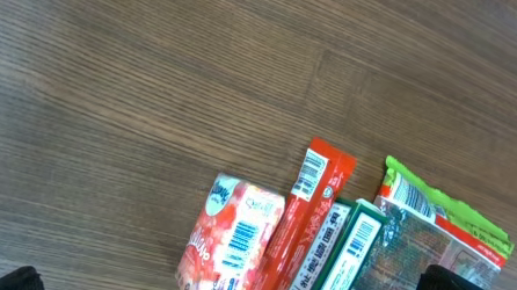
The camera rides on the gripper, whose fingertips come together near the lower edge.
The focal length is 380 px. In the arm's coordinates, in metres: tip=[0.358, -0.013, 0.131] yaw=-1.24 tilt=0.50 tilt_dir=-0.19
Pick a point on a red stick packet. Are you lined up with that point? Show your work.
Red stick packet: pixel (328, 166)
Going straight down, the gripper lands at: (169, 200)
Gap right in the image ≈ 0.105 m
Gap up in the image ≈ 0.021 m
Image right, in the arm's axes = (cos(yaw), sin(yaw)) = (cos(-1.24), sin(-1.24)) = (0.325, -0.946)
Image up, in the arm's axes = (-sin(yaw), cos(yaw)) = (0.946, 0.325)
Move = gap right × image right + gap up × image up = 0.105 × (0.325, -0.946) + 0.021 × (0.946, 0.325) = (0.054, -0.093) m
Target = tip + move = (0.358, -0.013) + (0.054, -0.093) = (0.412, -0.106) m
Length of the move = √(0.054² + (-0.093)²) = 0.108 m
Lined up (within 0.02 m)? 0.108 ≥ 0.02, so no
